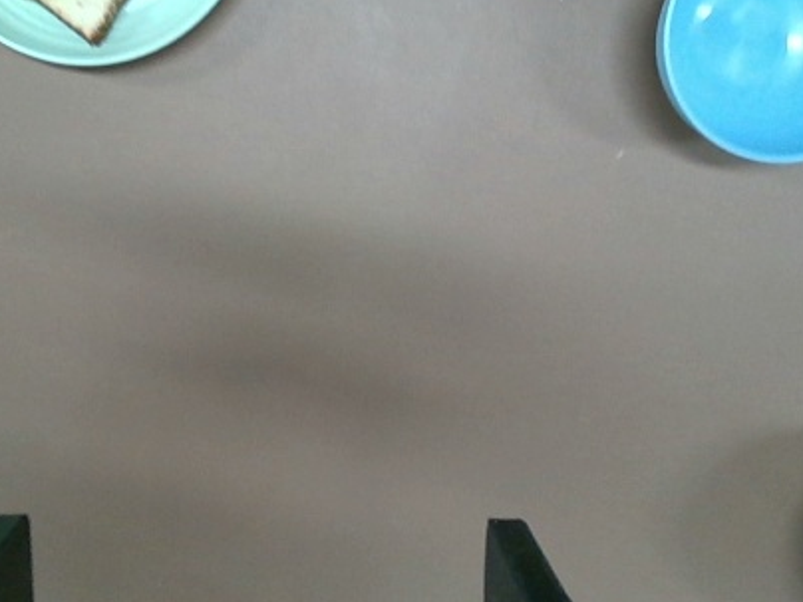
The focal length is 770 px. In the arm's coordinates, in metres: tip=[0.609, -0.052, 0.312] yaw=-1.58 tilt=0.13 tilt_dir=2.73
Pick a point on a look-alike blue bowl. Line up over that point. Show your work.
Look-alike blue bowl: pixel (792, 28)
Spot straight below the gripper: (320, 237)
Error right in the picture ~ 0.269 m
Error up in the picture ~ 0.120 m
Picture right, in the arm's axes = (cos(yaw), sin(yaw)) = (cos(-1.58), sin(-1.58)) = (-0.009, -1.000)
Picture up, in the arm's axes = (-sin(yaw), cos(yaw)) = (1.000, -0.009)
Move = error right * picture right + error up * picture up = 0.269 * (-0.009, -1.000) + 0.120 * (1.000, -0.009) = (0.118, -0.270) m
Target = tip + move = (0.609, -0.052) + (0.118, -0.270) = (0.727, -0.322) m
Length of the move = sqrt(0.118**2 + (-0.270)**2) = 0.295 m
Lined up already (within 0.02 m)? 0.295 >= 0.02, so no
